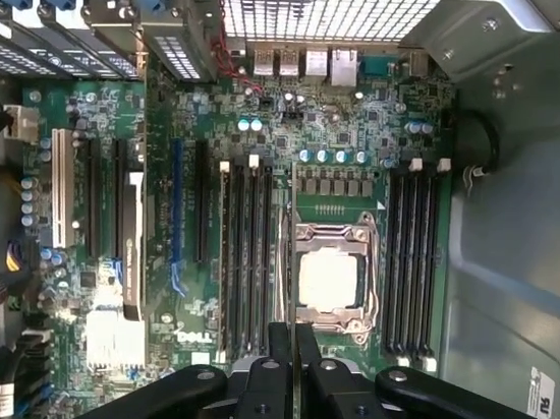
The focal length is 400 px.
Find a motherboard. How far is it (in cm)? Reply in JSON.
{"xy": [196, 215], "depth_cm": 29.9}
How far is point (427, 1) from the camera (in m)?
0.194
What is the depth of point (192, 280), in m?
0.307
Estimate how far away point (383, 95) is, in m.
0.294
